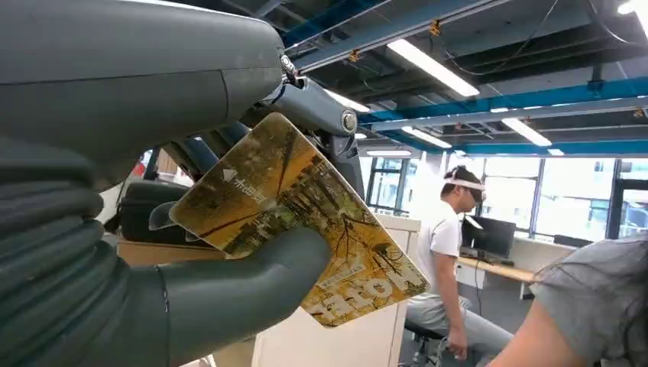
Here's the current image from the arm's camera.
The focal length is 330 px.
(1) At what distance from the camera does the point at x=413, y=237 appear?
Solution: 41.3 cm, roughly.
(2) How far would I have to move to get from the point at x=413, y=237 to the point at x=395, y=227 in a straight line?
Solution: Roughly 3.6 cm.
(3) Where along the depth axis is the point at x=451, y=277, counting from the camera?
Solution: The point at x=451, y=277 sits about 140.2 cm away.
